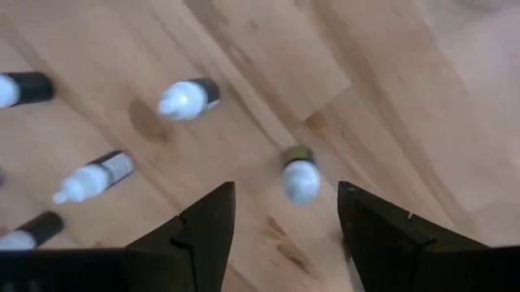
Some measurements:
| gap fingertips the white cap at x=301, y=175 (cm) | 2 |
